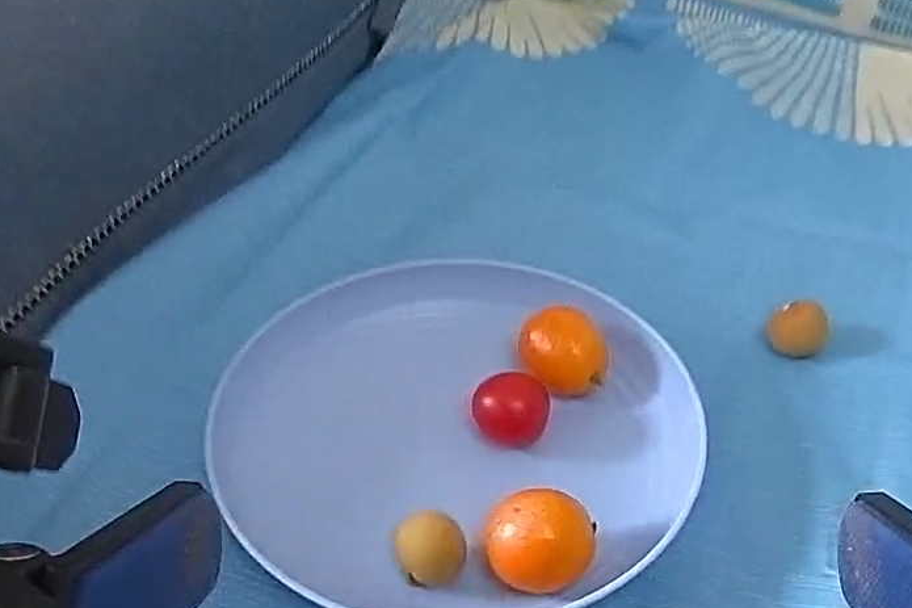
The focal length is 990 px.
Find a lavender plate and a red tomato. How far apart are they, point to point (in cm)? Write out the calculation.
Lavender plate: pixel (333, 424), depth: about 39.0 cm
Red tomato: pixel (511, 407), depth: about 38.2 cm
Gap in the image plane: about 7.3 cm
Depth gap = 39.0 - 38.2 = 0.8 cm
Straight-line distance = sqrt(gap in the image plane^2 + depth gap^2) = sqrt(7.3^2 + 0.8^2) = 7.3 cm
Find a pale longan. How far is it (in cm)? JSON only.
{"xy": [428, 545], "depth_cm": 32.8}
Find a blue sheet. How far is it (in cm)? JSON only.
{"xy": [871, 240], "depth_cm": 50.2}
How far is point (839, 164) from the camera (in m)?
0.56
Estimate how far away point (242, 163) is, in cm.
54.6
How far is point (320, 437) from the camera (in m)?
0.39
